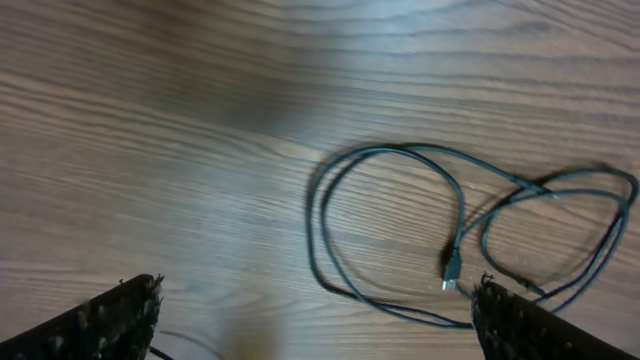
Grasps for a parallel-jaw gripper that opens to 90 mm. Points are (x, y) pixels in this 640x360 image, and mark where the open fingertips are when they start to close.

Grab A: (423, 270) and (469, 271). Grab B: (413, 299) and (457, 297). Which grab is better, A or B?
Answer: A

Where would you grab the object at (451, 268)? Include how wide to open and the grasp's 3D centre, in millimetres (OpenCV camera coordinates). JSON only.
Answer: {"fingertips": [[430, 263], [469, 262]], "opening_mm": 37, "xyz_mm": [120, 76, 303]}

